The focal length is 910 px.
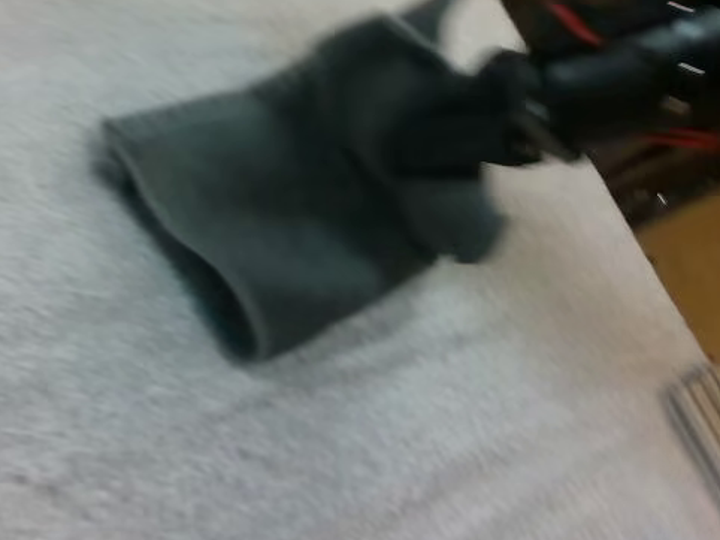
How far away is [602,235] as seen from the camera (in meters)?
0.594

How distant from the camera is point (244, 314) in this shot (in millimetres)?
387

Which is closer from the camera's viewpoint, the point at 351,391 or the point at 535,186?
the point at 351,391

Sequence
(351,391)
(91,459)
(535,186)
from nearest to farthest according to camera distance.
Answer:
(91,459)
(351,391)
(535,186)

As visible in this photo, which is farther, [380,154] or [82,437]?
[380,154]

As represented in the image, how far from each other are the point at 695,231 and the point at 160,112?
177.6 centimetres

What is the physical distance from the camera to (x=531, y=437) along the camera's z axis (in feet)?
1.531

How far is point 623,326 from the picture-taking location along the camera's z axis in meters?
0.562

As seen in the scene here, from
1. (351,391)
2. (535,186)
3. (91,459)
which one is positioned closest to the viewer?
(91,459)

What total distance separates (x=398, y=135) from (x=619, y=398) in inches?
8.76

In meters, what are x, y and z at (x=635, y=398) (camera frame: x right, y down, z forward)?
(0.162, 0.076, 0.537)

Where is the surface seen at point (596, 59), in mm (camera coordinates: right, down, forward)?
(89, -79, 344)

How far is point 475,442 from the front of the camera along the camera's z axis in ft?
1.446

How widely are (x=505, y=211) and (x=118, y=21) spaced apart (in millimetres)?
245

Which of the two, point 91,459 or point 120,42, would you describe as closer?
point 91,459

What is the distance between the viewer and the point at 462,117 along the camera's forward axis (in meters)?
0.382

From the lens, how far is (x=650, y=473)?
51.4 centimetres

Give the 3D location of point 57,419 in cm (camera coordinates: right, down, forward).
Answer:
(-10.5, 5.2, 31.6)

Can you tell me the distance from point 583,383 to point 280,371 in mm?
205

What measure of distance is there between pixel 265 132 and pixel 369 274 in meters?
0.084

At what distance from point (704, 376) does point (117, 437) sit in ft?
1.265

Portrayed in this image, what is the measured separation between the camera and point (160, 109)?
40.6 centimetres

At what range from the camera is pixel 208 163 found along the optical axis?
40.6cm
